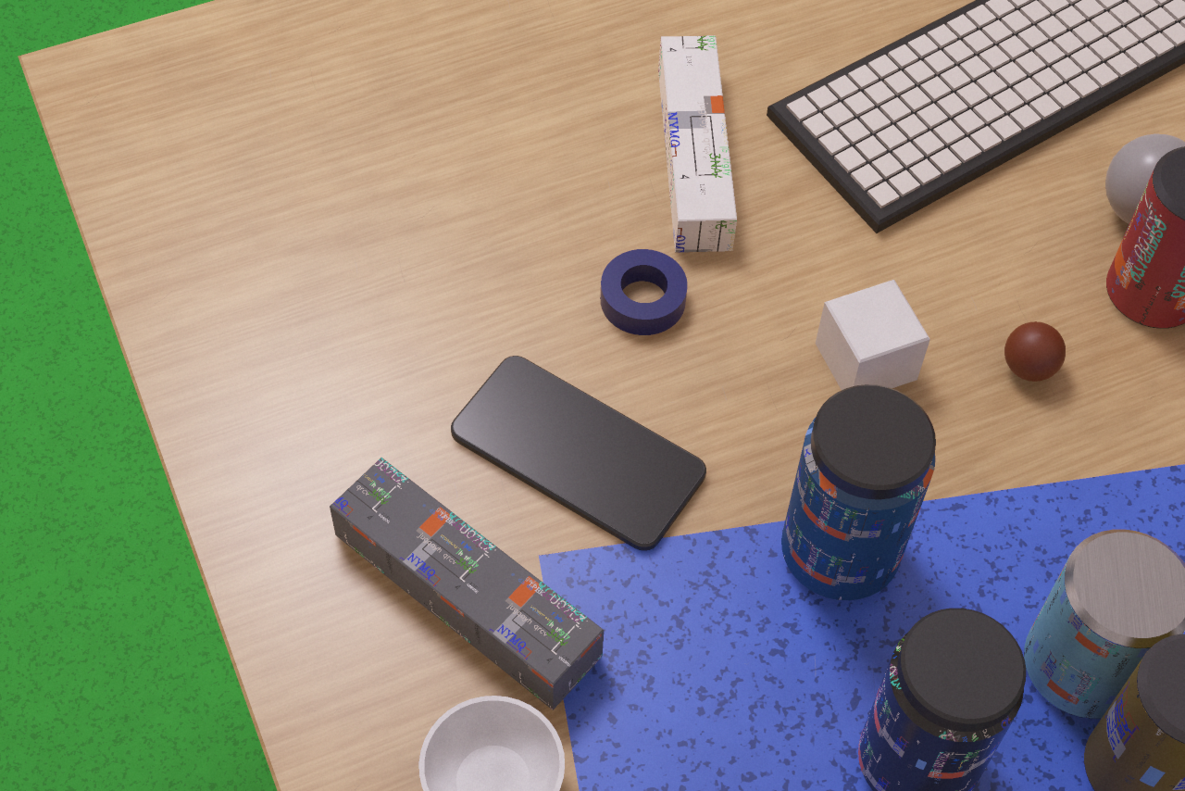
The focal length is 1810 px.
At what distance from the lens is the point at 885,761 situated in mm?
1014

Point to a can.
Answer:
[1104,619]

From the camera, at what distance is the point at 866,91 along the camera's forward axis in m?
1.329

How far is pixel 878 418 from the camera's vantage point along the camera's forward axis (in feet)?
3.379

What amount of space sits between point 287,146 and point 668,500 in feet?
1.308

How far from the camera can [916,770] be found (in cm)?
99.4

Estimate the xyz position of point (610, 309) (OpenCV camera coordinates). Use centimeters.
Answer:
(1.2, -5.8, 122.2)

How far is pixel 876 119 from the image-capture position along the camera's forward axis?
1.314 meters

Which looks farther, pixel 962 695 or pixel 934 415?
pixel 934 415

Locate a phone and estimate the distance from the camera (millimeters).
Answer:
[580,452], 1168 millimeters

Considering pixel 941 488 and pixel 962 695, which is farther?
pixel 941 488

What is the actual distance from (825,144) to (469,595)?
0.444 meters

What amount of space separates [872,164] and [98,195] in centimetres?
55.1

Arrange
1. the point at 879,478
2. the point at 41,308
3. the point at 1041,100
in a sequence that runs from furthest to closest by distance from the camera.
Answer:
the point at 41,308, the point at 1041,100, the point at 879,478

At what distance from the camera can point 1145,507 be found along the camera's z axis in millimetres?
1166

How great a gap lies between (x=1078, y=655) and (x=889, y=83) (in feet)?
1.603

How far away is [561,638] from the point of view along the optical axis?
1064 millimetres

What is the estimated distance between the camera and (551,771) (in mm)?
1045

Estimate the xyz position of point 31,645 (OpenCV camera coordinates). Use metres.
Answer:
(-0.641, 0.285, 2.065)
